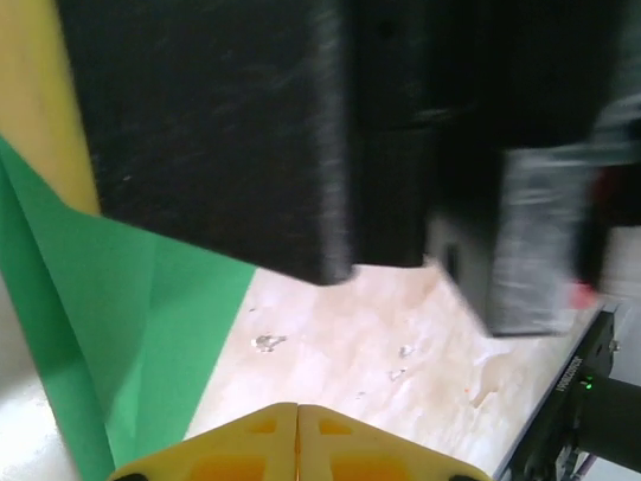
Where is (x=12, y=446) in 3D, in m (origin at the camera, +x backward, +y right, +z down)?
(-0.098, -0.069, 0.046)

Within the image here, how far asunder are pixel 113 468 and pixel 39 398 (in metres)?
0.029

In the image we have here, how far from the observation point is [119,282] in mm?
111

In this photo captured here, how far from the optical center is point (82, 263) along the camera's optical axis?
0.104 meters

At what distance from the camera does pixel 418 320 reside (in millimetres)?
212

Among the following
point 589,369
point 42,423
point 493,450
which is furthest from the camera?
point 589,369

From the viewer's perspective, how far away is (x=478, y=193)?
4.7 cm

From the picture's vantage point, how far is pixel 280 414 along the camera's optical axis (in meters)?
0.082

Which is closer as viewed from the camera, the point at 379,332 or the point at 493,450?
the point at 379,332

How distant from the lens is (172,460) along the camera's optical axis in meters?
0.066

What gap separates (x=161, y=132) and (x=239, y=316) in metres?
0.097

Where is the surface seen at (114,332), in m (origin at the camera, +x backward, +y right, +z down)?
(-0.112, -0.051, 0.023)

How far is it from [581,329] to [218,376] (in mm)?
366

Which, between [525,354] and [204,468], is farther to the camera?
[525,354]

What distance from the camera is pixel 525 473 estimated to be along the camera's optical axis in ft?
1.052

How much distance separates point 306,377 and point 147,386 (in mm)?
61

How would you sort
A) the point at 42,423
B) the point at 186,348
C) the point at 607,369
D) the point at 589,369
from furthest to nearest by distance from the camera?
the point at 607,369 → the point at 589,369 → the point at 186,348 → the point at 42,423

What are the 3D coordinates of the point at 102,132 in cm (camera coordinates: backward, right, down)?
(-4.9, -2.4, -1.2)

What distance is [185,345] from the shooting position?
0.127 metres

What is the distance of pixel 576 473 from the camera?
1.405 ft

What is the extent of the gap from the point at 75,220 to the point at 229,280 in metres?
0.046

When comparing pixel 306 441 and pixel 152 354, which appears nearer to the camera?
pixel 306 441
